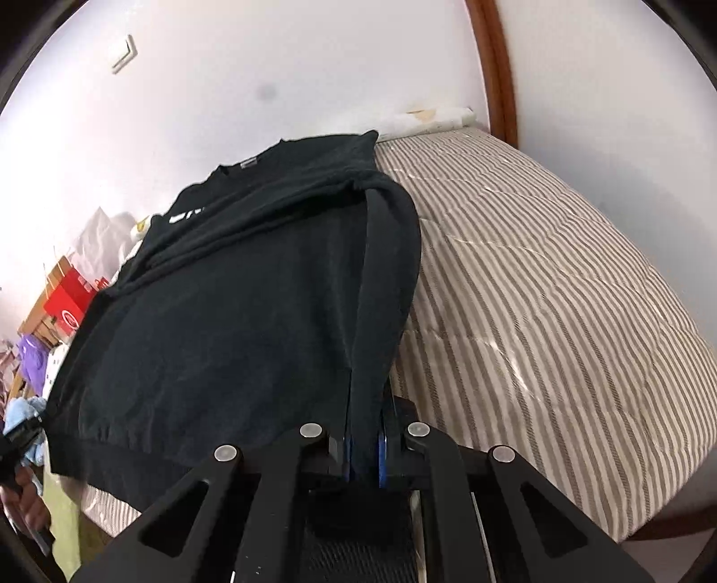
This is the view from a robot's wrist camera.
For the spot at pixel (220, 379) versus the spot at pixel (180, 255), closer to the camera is the spot at pixel (220, 379).
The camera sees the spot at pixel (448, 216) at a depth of 10.6 inches.
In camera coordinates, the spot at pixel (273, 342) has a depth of 8.2 inches.
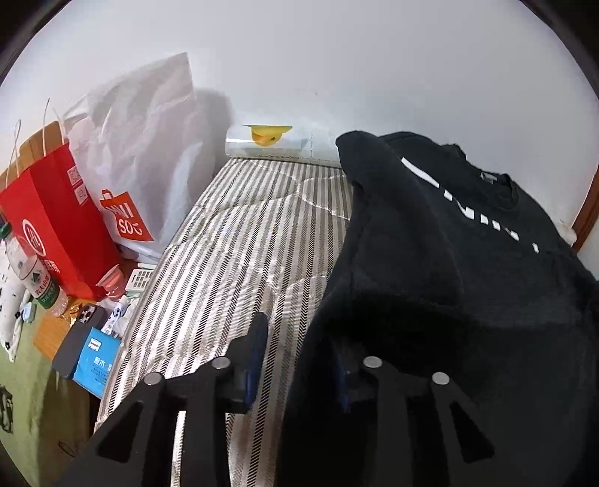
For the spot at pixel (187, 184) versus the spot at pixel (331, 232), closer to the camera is the spot at pixel (331, 232).
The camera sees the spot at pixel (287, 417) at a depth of 3.6 inches.
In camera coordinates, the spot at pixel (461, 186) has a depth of 9.5 inches.
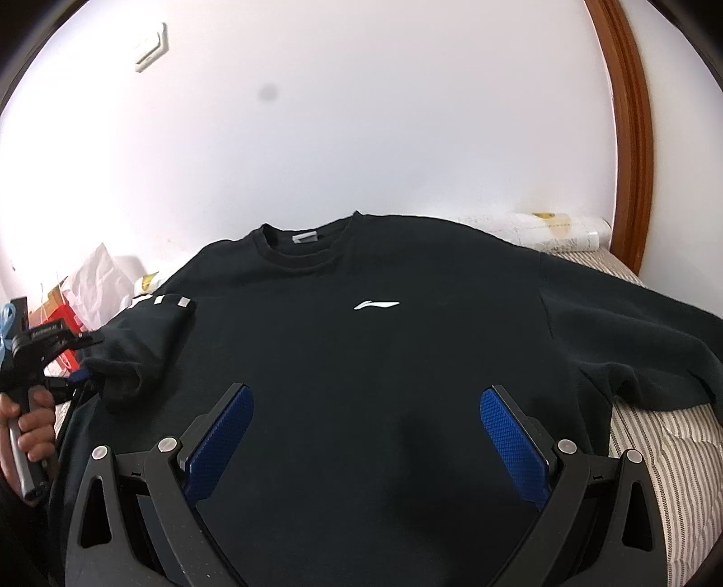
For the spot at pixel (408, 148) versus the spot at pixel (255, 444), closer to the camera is the spot at pixel (255, 444).
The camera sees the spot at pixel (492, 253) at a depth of 12.1 inches.
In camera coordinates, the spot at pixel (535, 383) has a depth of 6.7 inches.
